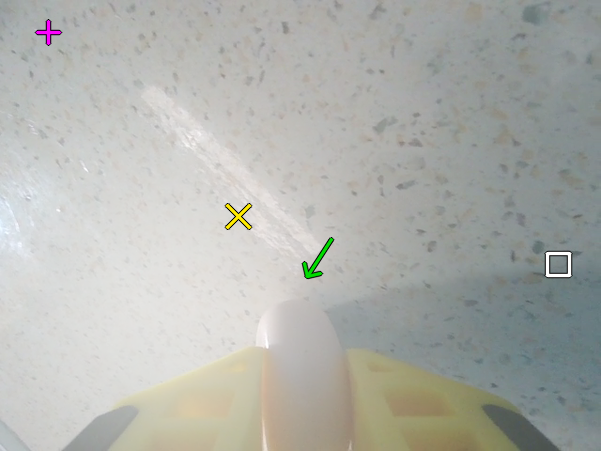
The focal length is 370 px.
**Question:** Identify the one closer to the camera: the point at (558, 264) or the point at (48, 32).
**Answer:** point at (558, 264)

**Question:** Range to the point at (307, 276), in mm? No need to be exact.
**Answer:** 116

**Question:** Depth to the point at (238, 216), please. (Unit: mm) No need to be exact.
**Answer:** 118

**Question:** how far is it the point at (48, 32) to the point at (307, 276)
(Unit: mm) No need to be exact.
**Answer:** 118

